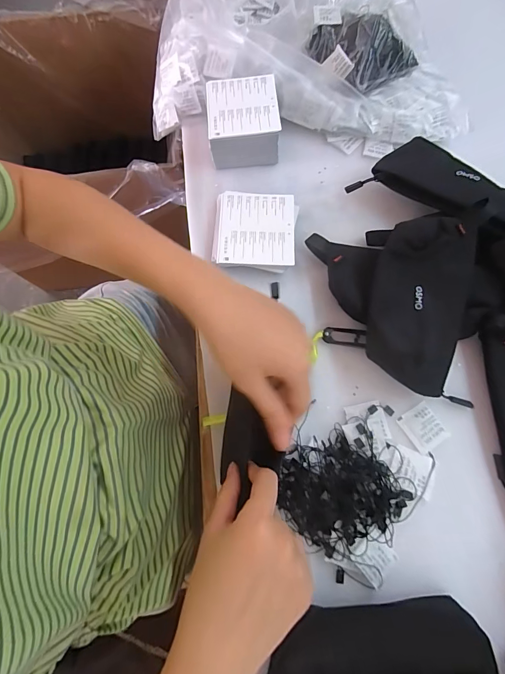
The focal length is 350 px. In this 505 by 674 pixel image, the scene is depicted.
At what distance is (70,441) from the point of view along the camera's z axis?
0.908 ft

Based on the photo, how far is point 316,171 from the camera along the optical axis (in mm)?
471

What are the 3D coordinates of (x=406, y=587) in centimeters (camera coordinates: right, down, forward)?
(14.0, 22.5, 37.7)

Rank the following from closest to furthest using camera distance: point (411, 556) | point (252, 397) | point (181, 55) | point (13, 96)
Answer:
point (252, 397) < point (411, 556) < point (181, 55) < point (13, 96)

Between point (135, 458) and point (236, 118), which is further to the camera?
point (236, 118)

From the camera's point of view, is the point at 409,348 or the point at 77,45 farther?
the point at 77,45

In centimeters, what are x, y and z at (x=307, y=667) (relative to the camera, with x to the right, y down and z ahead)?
(4.1, 25.3, 32.4)

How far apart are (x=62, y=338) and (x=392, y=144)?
49.3 centimetres

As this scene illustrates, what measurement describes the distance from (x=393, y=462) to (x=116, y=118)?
1.224 metres

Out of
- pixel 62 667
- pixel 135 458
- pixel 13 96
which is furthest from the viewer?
pixel 13 96

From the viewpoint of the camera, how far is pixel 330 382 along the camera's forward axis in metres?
0.416

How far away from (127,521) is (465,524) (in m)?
0.321

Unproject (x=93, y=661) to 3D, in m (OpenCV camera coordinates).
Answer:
(-0.244, 0.481, 0.607)

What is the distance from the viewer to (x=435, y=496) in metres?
0.394

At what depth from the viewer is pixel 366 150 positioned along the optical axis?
477 mm

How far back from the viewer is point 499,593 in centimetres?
37.8

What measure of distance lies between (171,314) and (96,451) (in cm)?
23.3

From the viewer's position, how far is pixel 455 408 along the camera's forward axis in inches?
16.15

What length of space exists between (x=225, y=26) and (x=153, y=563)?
0.632 m

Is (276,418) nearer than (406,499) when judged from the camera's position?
Yes

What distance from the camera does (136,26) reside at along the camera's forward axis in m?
0.773

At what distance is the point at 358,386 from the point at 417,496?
0.115 m

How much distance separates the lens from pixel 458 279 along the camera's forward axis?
15.35 inches
